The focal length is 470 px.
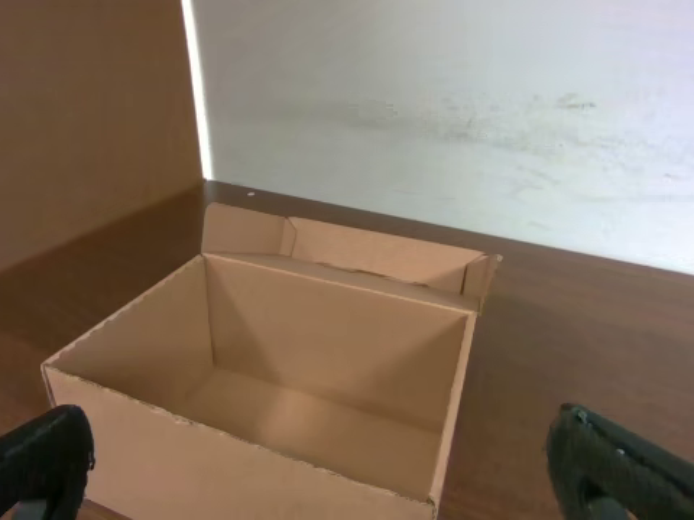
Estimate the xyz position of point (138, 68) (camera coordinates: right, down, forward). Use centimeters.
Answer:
(-27.7, -25.4, 60.7)

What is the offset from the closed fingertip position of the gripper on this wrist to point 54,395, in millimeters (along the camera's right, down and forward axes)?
(-134, 31, 121)

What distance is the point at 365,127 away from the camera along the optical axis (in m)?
0.640

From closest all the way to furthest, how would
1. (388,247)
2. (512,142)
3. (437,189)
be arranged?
(388,247)
(512,142)
(437,189)

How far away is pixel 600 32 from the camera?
1.608ft

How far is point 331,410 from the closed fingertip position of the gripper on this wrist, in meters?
0.253

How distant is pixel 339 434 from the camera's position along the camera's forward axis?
31.8cm

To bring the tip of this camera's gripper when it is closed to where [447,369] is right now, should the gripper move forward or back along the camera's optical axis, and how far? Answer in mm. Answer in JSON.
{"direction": "forward", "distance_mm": 201}

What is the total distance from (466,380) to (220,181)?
56.5 centimetres

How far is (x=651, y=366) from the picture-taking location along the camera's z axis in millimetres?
393

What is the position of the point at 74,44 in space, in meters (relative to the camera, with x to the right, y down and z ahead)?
(-0.312, -0.247, 0.519)

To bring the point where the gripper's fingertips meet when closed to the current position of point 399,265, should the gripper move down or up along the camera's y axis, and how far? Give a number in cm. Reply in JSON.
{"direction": "up", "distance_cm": 3.0}

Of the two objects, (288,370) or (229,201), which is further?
(229,201)

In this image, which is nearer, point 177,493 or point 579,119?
point 177,493

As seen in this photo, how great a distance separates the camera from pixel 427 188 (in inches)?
25.13

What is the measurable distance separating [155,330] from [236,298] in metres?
0.062

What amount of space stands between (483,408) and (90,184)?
1.709 ft

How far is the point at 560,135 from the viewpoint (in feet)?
1.784

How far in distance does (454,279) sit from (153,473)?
0.260 meters

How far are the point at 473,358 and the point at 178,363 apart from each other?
23.4 centimetres

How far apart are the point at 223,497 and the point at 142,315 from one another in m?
0.118

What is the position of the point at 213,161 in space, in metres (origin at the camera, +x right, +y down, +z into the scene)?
(-0.224, -0.166, 0.777)

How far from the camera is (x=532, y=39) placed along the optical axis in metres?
0.517

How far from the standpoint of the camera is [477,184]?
60.7 cm

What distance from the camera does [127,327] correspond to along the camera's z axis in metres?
0.260

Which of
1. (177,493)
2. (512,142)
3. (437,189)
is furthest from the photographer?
(437,189)
